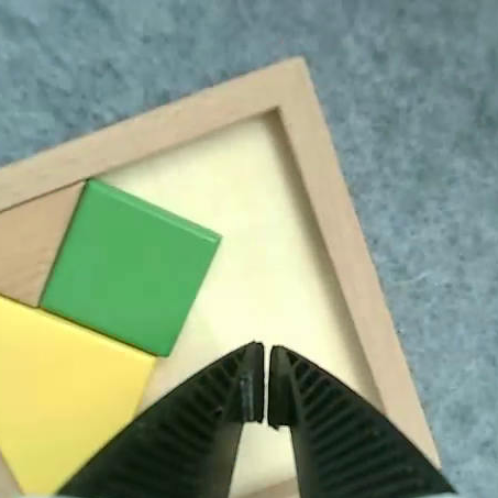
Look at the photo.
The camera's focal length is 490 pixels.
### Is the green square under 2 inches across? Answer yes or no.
yes

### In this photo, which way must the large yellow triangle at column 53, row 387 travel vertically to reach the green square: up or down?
up

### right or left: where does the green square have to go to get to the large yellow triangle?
left

